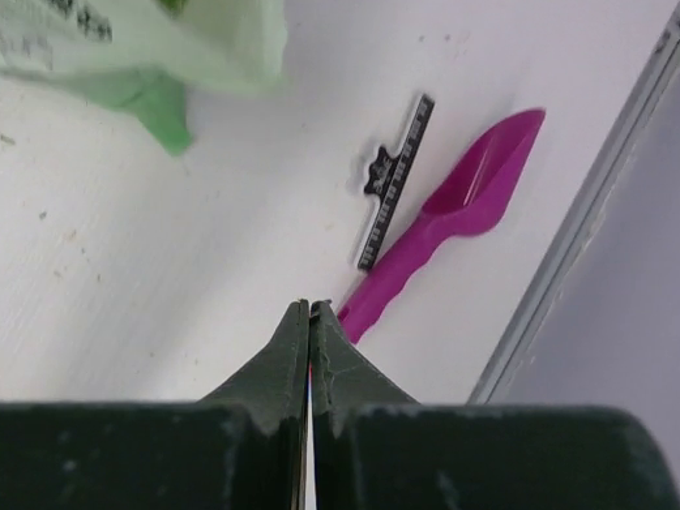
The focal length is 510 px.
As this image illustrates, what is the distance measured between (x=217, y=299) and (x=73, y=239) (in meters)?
0.105

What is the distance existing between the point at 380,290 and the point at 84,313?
8.33 inches

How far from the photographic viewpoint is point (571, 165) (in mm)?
466

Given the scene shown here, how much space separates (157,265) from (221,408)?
34.0cm

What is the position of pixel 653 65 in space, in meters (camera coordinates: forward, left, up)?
(0.510, -0.307, 0.186)

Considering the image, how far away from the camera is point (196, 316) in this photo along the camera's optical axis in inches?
14.40

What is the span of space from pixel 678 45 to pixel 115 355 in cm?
60.4

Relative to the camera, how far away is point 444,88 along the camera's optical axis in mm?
415

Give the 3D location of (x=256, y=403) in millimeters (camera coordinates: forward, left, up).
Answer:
(76, 13, -22)

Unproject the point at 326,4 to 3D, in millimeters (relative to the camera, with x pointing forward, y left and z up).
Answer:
(376, 10, 186)

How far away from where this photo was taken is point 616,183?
52.5 centimetres

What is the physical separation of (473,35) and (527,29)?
0.055 m

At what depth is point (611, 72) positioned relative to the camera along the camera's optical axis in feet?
1.548

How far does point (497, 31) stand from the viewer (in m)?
0.428

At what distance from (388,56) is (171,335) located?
10.52 inches

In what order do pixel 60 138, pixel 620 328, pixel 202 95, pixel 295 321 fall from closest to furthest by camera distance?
pixel 295 321
pixel 60 138
pixel 202 95
pixel 620 328

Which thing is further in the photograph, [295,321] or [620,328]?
[620,328]

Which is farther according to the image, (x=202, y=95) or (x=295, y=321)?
(x=202, y=95)

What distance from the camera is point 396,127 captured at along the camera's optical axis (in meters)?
0.405

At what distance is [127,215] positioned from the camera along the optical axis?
0.343m

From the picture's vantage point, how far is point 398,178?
0.400m

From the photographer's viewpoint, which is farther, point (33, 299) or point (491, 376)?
point (491, 376)

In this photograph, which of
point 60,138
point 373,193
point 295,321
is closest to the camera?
point 295,321
